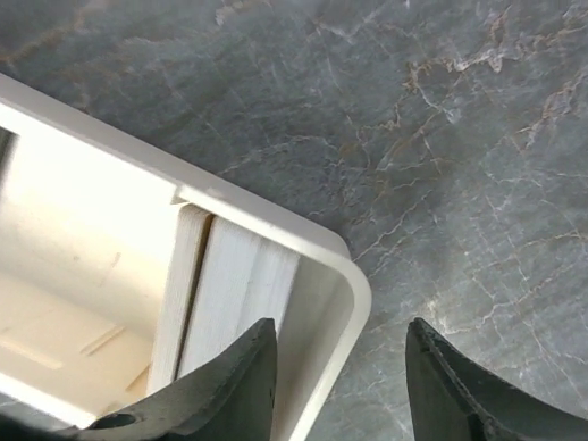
How far does the white tray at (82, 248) lie from the point of view of this shot, in centimetres? Tell me briefly.
22.2 centimetres.
What left-right shift would put the TCP in line with the white tray, in centimetres? Tell me briefly.
Best guess: 11.8 centimetres left.
